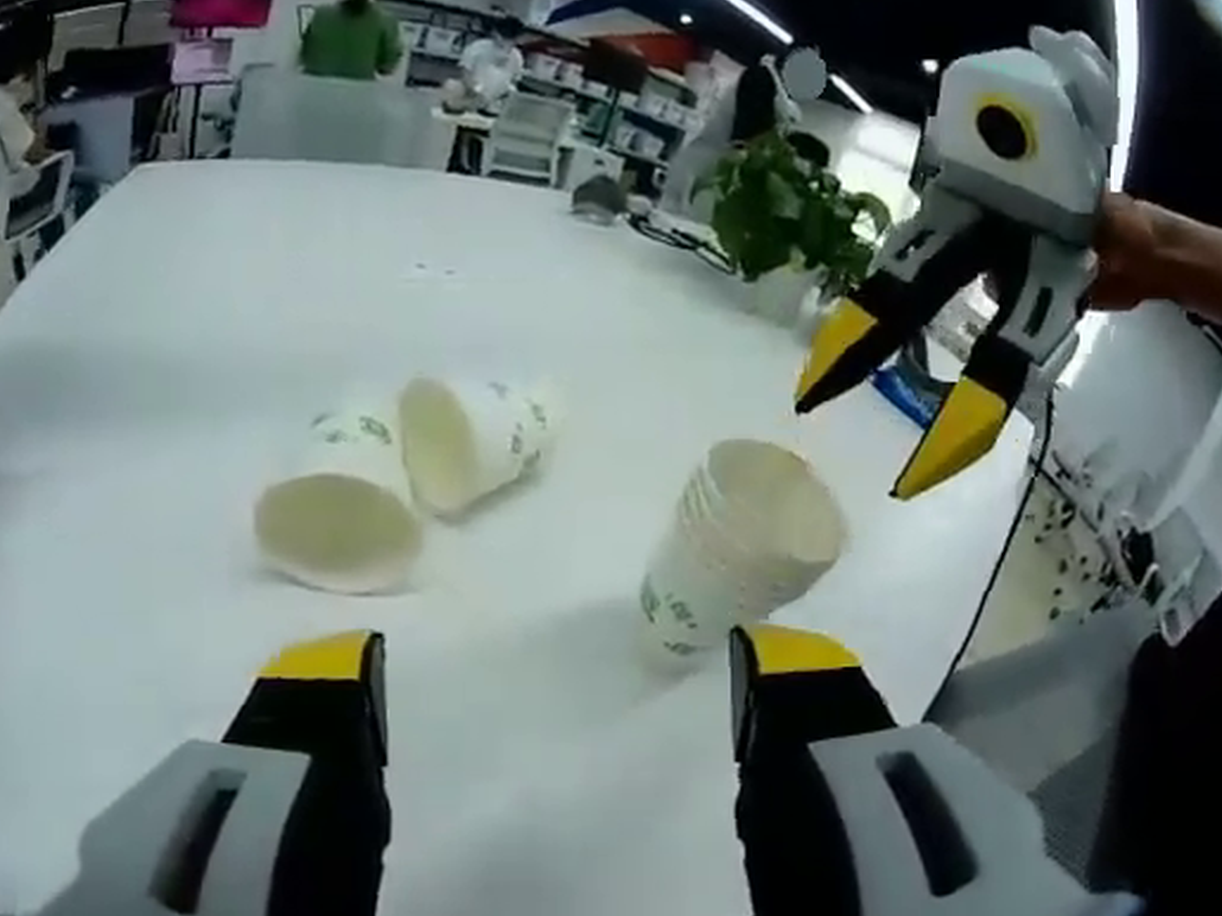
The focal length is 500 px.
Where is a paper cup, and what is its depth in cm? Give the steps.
Position in the image: (475, 435)
Endpoints: (479, 383), (479, 497)
Apparent span = 497 - 383 = 114 px
Physical span: about 6.0 cm
Distance from the camera = focal length * physical span / apparent span = 500 * 6.0 / 114 = 26.3 cm
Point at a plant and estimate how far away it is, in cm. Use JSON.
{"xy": [781, 210], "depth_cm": 68.0}
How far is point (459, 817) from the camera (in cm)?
14.2
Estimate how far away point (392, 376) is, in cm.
36.4
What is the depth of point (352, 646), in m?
0.093
